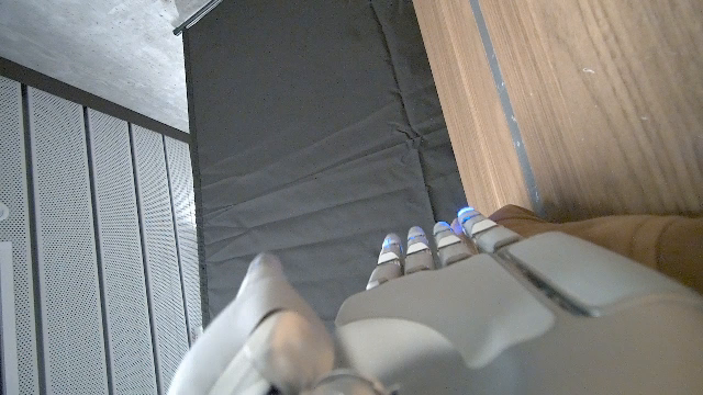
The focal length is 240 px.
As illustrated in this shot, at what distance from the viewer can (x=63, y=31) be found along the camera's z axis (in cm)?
94.8

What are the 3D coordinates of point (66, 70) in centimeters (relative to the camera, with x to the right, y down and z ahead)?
(-130.0, -58.0, 110.7)

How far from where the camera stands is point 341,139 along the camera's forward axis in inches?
27.79

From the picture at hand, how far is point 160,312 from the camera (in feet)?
4.47

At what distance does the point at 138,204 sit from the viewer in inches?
54.32

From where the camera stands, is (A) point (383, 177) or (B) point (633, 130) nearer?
(B) point (633, 130)

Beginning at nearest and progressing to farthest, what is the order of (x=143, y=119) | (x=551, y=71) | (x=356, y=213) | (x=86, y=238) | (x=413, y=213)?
1. (x=551, y=71)
2. (x=413, y=213)
3. (x=356, y=213)
4. (x=86, y=238)
5. (x=143, y=119)

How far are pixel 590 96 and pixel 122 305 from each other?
172.5 centimetres

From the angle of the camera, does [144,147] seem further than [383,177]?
Yes

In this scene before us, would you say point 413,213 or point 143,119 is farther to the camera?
point 143,119

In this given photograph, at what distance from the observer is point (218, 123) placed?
892mm

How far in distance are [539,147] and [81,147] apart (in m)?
1.78

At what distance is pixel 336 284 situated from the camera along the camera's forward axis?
680mm

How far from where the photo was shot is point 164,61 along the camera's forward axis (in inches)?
46.81

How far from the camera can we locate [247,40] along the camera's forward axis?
88.3cm

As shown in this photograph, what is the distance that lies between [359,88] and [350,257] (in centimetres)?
44.1

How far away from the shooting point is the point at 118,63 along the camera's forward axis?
1.13 m

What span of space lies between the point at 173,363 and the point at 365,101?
1637mm

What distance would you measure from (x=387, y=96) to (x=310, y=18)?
0.39 metres

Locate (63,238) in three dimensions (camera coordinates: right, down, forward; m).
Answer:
(-1.242, 0.114, 1.045)

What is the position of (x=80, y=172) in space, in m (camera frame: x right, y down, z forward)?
(-1.288, -0.161, 1.153)

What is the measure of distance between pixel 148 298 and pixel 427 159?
1583 millimetres

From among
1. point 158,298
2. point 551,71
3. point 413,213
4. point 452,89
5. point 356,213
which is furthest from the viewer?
point 158,298
